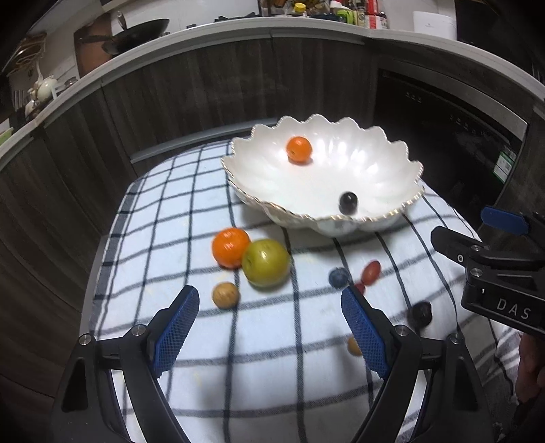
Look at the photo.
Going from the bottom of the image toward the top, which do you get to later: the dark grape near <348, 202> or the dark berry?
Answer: The dark grape.
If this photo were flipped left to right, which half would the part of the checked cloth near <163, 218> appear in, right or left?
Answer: Right.
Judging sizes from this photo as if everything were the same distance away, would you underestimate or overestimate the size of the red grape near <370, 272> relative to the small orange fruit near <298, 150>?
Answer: Overestimate.
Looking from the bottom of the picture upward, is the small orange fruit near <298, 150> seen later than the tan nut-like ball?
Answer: Yes.
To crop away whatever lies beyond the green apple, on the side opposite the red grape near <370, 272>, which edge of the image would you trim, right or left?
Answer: Left.
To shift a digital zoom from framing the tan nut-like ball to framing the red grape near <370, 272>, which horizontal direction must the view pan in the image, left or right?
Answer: Right.
